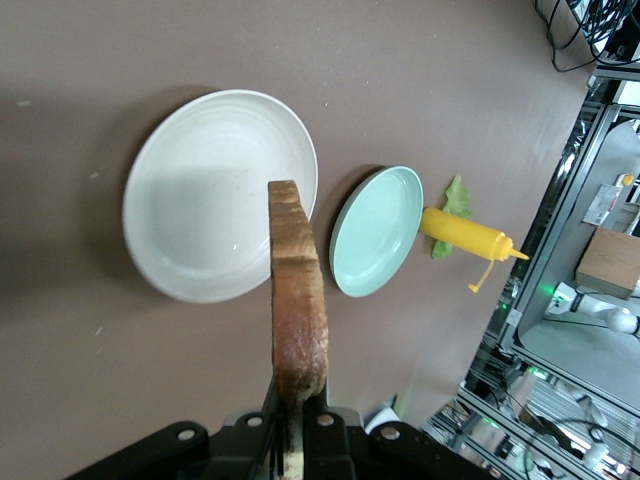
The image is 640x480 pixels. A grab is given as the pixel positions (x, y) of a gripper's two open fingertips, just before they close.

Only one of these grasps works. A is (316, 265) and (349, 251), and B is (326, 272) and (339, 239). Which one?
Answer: A

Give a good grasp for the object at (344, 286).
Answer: [[313, 272], [355, 232]]

